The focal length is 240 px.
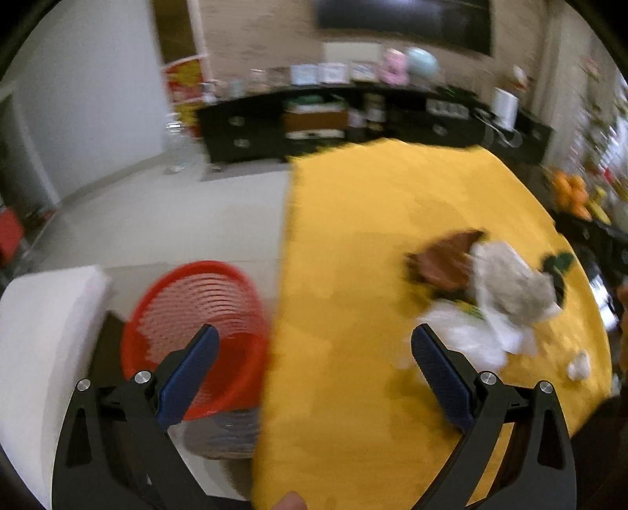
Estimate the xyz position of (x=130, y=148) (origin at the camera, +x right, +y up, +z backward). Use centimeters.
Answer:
(-155.9, 96.0, -146.2)

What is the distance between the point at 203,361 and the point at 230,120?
1273 millimetres

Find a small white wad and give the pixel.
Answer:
(579, 365)

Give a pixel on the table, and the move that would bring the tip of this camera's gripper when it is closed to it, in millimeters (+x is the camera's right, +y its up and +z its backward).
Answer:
(373, 235), offset (80, 69, -187)

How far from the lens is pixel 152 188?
131.2 centimetres

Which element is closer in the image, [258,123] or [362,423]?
[362,423]

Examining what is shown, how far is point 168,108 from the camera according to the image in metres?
1.267

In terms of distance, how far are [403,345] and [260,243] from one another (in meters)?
0.720

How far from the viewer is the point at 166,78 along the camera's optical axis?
1054 mm

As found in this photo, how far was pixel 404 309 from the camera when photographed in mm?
241

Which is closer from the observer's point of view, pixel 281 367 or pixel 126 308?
pixel 281 367

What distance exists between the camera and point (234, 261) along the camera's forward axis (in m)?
0.816

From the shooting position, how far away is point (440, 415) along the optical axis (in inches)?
6.44

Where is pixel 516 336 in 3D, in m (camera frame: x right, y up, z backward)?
(0.189, -0.070, -0.160)

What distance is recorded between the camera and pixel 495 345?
0.145m

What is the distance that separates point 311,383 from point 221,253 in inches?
29.30

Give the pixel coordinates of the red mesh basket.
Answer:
(196,334)

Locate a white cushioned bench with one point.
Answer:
[42, 353]

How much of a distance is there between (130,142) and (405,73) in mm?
2069

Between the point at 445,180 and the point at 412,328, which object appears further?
the point at 445,180

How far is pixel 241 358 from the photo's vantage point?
1.203 feet
